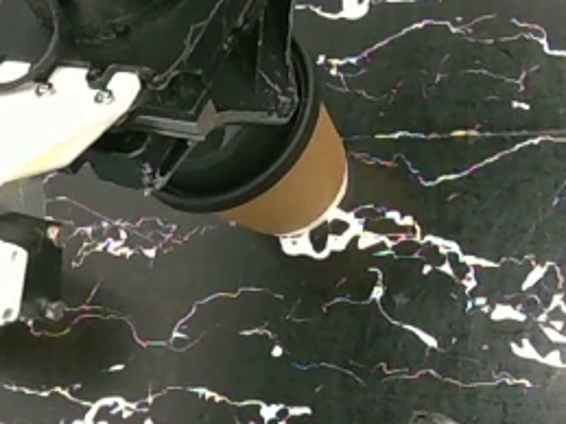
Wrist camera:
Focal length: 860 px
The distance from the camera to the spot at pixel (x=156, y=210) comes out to 48.5cm.
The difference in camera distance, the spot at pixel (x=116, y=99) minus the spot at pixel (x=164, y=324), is -23.9cm.
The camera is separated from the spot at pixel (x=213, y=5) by 23.2cm.
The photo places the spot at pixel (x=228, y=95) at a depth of 27.4cm.
